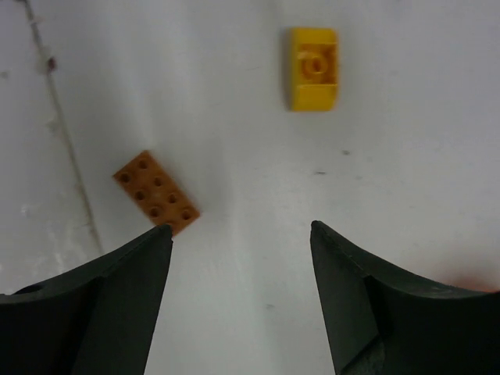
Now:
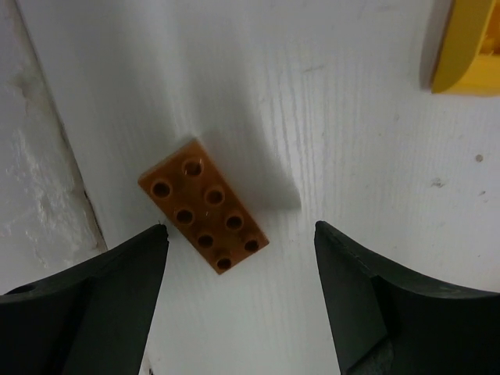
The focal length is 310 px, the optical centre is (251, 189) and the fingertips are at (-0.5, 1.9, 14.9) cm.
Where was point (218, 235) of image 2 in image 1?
[163, 209]
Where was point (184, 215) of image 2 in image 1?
[140, 194]
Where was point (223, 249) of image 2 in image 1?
[168, 219]
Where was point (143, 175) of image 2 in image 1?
[116, 172]
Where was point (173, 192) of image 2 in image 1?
[133, 180]
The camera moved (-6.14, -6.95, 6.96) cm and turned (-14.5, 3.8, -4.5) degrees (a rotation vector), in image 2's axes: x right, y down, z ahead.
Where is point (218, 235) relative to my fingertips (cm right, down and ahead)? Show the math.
In image 1: (163, 209)
Lens distortion: small
Without the rotation = (163, 209) rotated by (14.5, -3.8, 4.5) degrees = (140, 121)
Shift in y = 121 - 235 = -114 px
Pixels from centre = 121 - 189 = -68 px
Depth = (focal length * move down - pixels from centre * move ahead) / shift = (310 * (-6.95) - (-68) * 6.96) / (-114) = (-2154.5 - (-473.28)) / (-114) = -1681.22 / (-114) = 14.7 cm
Right of the camera = (x - centre x) * depth / focal length = (218 - 251) * 14.7 / 310 = -1.6 cm
Down from the camera = (y - centre y) * depth / focal length = (235 - 189) * 14.7 / 310 = 2.2 cm
Offset = (right, down, depth) - fingertips = (-1.6, 2.2, 14.7) - (-0.5, 1.9, 14.9) = (-1.1, 0.3, -0.2) cm
Between the fingers? yes
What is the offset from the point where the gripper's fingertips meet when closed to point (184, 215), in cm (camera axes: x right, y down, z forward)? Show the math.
In image 1: (140, 194)
Lens distortion: small
Without the rotation = (140, 194) rotated by (14.5, -3.8, 4.5) degrees = (115, 103)
Shift in y = 103 - 215 = -112 px
Pixels from centre = 103 - 189 = -86 px
Depth = (focal length * move down - pixels from centre * move ahead) / shift = (310 * (-6.95) - (-86) * 6.96) / (-112) = (-2154.5 - (-598.56)) / (-112) = -1555.94 / (-112) = 13.9 cm
Right of the camera = (x - centre x) * depth / focal length = (184 - 251) * 13.9 / 310 = -3.0 cm
Down from the camera = (y - centre y) * depth / focal length = (215 - 189) * 13.9 / 310 = 1.2 cm
Offset = (right, down, depth) - fingertips = (-3.0, 1.2, 13.9) - (-0.5, 1.9, 14.9) = (-2.5, -0.7, -1.0) cm
Between the fingers? maybe
